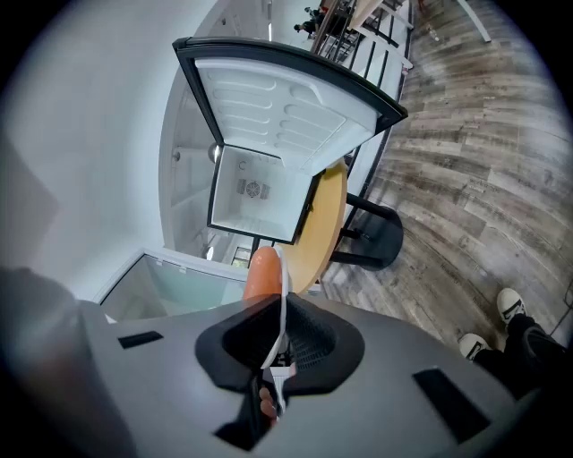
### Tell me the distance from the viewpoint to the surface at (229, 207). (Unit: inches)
approximately 31.2 inches

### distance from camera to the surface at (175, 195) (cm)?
approximately 236.7 centimetres

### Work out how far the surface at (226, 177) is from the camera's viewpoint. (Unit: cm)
approximately 63.1 centimetres

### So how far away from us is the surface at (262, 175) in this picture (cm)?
approximately 75.5 centimetres

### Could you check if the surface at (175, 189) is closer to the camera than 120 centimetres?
no

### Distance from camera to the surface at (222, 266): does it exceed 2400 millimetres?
no

